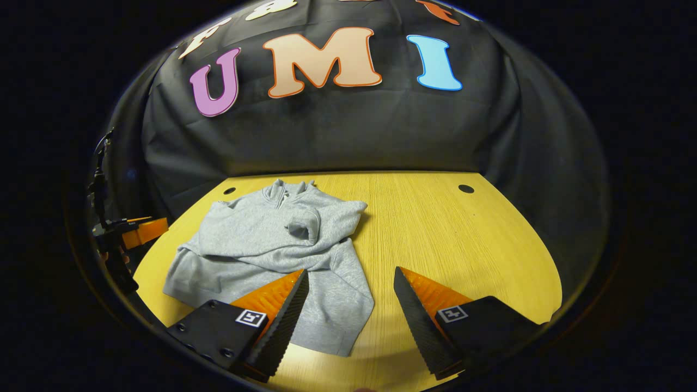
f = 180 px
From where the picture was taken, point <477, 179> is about 511 millimetres away.
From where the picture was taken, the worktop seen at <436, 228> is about 337 millimetres away.
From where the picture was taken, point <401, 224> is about 363 millimetres away.
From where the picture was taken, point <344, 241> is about 308 millimetres away.
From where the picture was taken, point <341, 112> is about 499 millimetres away.
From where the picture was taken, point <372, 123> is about 515 millimetres away.
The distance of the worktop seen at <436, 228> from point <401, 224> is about 79 millimetres.
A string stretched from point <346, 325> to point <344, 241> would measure 168 millimetres.
